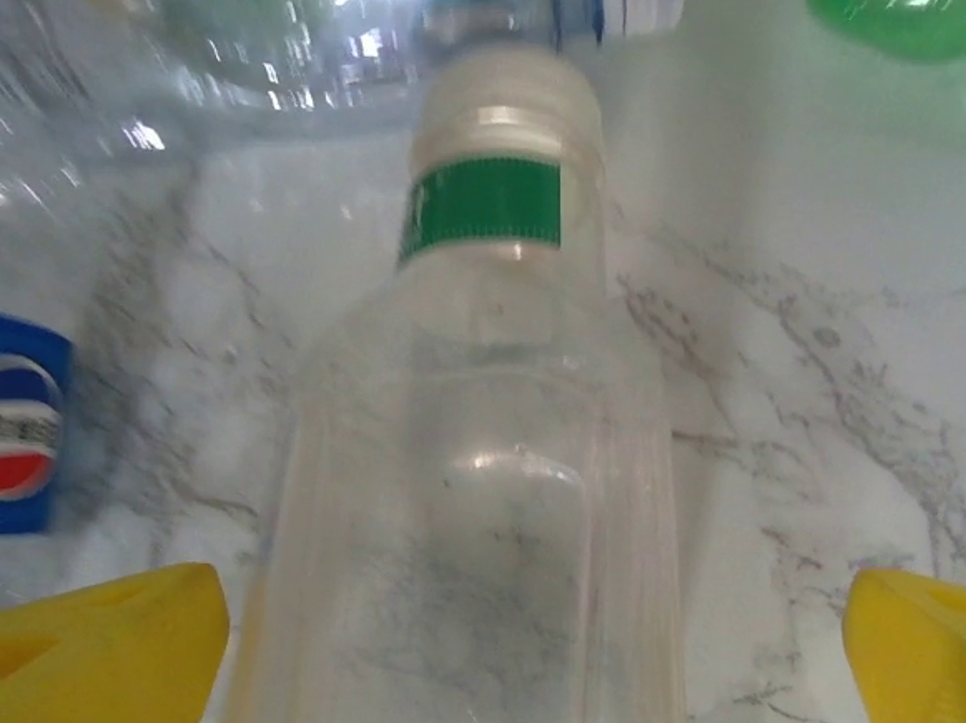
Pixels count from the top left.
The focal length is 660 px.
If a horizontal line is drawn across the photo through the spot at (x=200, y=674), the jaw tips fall above it.
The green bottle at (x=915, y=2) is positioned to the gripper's right.
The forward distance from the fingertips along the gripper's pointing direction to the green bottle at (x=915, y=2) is 77 millimetres.
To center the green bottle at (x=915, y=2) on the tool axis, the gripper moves 75 millimetres right and 81 millimetres up.
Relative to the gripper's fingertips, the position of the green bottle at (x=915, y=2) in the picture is higher.
